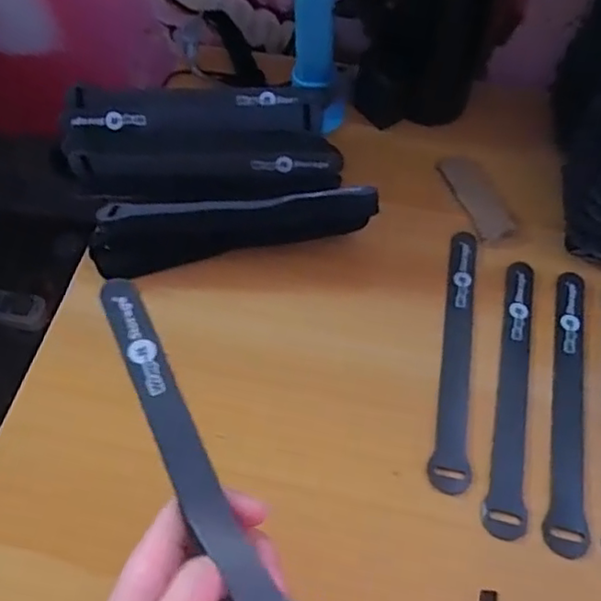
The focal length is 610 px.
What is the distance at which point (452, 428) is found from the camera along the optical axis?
1.334ft

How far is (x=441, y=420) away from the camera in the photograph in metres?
0.41

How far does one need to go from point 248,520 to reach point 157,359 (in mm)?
91

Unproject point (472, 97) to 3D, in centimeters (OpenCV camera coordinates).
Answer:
(17.2, -20.2, 61.4)

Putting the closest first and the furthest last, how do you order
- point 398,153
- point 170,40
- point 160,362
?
1. point 160,362
2. point 398,153
3. point 170,40

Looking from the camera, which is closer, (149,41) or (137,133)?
(137,133)

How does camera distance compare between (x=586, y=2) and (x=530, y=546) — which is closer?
(x=530, y=546)

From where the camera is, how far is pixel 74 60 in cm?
68.8

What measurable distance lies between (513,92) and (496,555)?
1.480 ft

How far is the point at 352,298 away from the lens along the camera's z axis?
0.48 meters

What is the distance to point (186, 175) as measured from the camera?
488mm

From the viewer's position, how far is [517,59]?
23.98 inches

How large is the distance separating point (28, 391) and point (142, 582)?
214 millimetres

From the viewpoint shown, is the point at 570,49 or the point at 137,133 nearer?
the point at 137,133

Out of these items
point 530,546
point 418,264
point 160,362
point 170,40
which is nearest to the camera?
point 160,362

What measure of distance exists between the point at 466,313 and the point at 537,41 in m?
0.31

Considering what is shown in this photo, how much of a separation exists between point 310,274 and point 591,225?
217 mm

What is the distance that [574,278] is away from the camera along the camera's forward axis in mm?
473

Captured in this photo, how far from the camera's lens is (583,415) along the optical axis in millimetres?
412

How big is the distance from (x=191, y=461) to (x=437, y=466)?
0.17 m

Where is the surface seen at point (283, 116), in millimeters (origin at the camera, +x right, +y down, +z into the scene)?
(-14, -150, 501)

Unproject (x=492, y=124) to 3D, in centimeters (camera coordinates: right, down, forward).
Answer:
(18.1, -16.7, 58.2)

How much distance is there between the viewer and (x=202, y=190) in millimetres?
483
